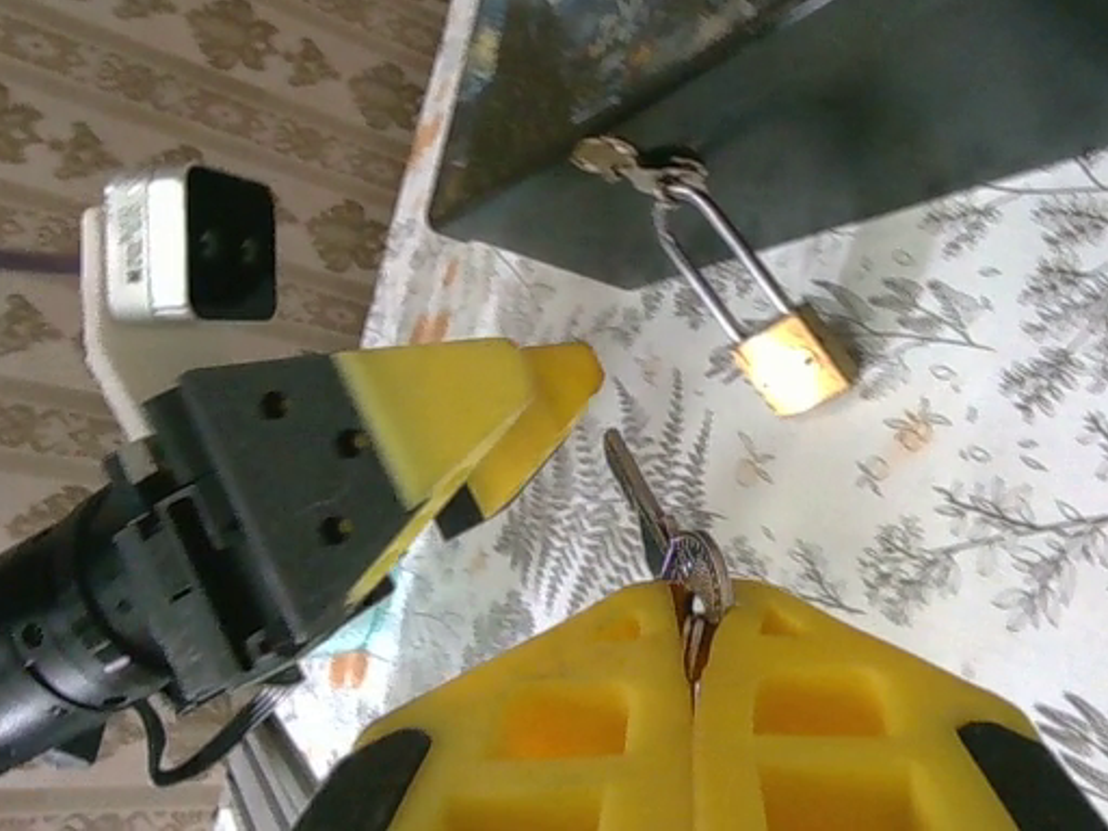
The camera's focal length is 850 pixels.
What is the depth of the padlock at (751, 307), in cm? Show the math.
Actual size: about 7.3 cm
Edges: (658, 194), (827, 399)
Size in pixels = sqrt((827 - 658)^2 + (399 - 194)^2) = 266 px
Depth = focal length * actual size / size in pixels = 850 * 7.3 / 266 = 23.3 cm
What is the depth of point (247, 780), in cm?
61.4
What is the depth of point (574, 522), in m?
0.337
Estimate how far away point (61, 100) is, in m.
0.652
